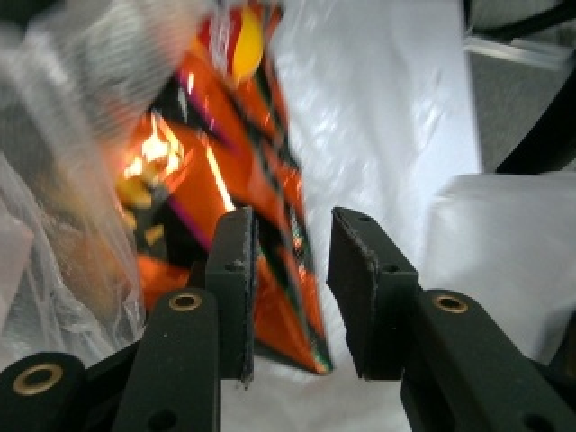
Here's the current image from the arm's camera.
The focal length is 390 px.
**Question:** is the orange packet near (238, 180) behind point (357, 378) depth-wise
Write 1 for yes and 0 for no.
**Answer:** 0

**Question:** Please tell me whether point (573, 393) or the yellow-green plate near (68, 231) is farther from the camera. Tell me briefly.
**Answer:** I can't answer that: there isn't a yellow-green plate in the photo.

